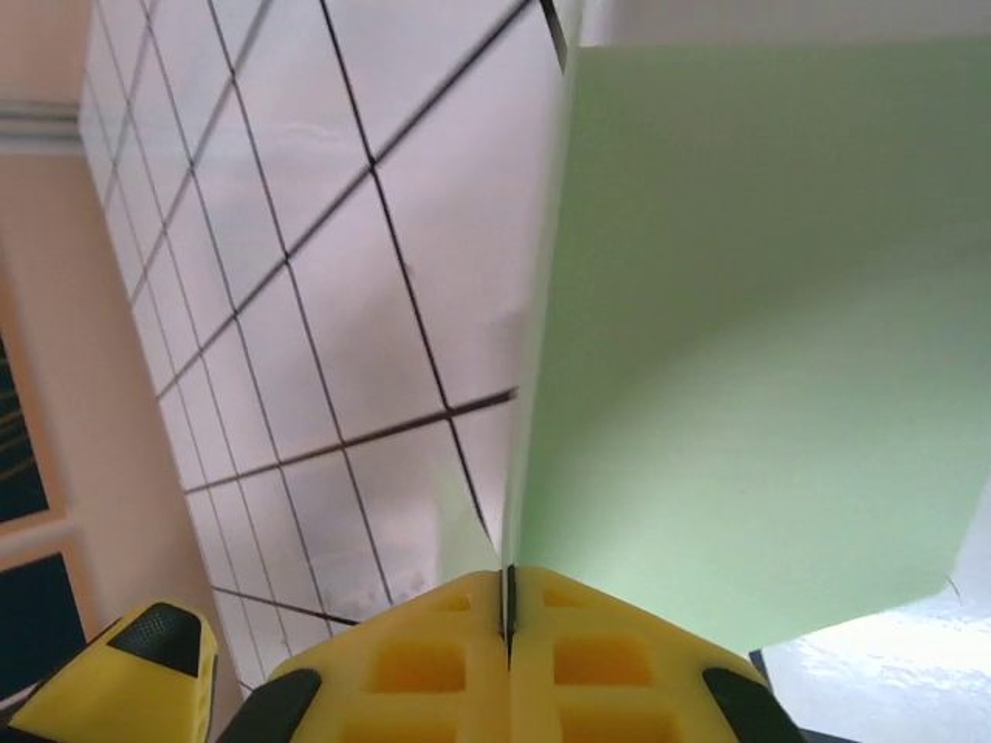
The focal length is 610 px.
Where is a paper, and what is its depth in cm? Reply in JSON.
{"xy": [754, 463], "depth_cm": 13.9}
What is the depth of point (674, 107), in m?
0.13
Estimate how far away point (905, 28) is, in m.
0.10
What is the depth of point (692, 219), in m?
0.14
